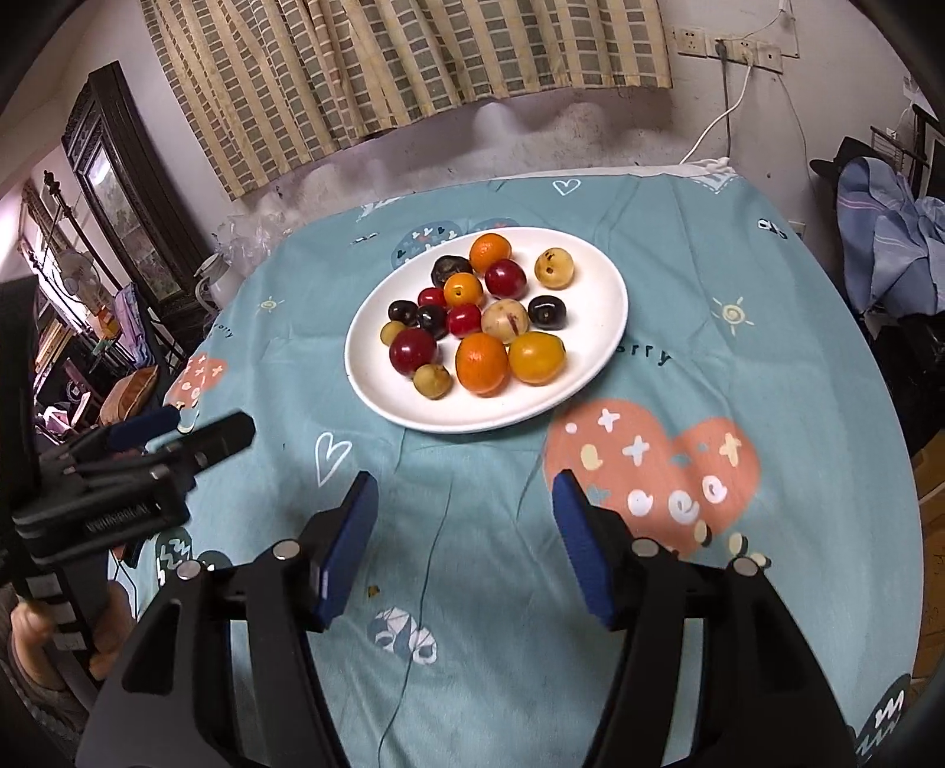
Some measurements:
### How wide do my fingers need to spread to hold the orange round fruit at column 480, row 355?
(A) 3.8 cm
(B) 1.8 cm
(C) 0.8 cm
A

### what is distance of the dark wrinkled fruit at column 546, row 310 to the camera
(A) 28.9 cm
(B) 15.9 cm
(C) 8.7 cm
(D) 52.7 cm
A

### What distance is the white plate from the camera at?
(A) 6.9 cm
(B) 29.8 cm
(C) 3.4 cm
(D) 14.4 cm
B

